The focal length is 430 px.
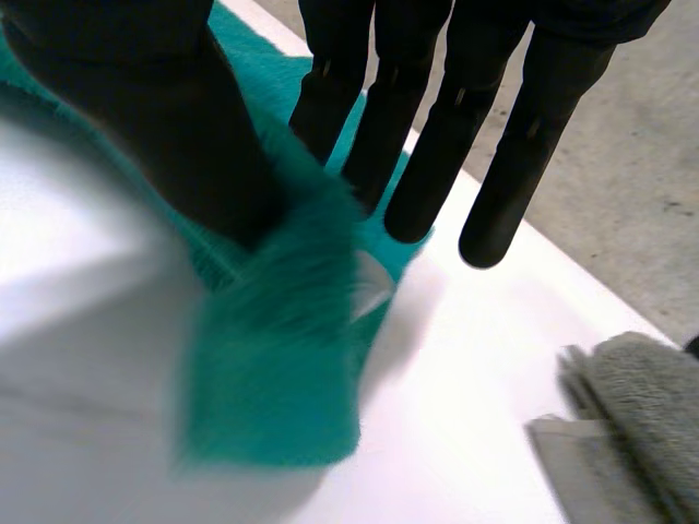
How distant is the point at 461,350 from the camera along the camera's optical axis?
0.634ft

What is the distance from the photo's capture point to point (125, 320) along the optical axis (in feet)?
0.398

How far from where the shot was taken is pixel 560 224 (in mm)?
513

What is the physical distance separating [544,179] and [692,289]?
205 mm

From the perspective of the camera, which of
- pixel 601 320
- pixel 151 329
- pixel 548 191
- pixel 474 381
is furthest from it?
pixel 548 191

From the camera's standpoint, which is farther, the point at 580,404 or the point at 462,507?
the point at 580,404

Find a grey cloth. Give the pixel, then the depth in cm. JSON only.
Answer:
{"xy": [646, 405], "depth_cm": 17.6}

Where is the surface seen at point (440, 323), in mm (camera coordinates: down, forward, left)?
(31, 203, -45)

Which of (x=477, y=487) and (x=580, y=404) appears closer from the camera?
(x=477, y=487)

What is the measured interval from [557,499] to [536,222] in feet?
1.397

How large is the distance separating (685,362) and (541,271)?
0.593 feet

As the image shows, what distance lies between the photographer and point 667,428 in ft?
0.544

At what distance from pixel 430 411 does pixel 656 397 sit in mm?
103

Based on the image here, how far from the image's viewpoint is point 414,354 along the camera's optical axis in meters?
0.173

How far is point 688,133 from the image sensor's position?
1.453 feet

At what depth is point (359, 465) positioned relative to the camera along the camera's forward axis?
0.122 m

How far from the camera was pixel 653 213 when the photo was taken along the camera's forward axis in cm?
47.4

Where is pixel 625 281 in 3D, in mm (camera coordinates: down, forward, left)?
(27, 504, -330)
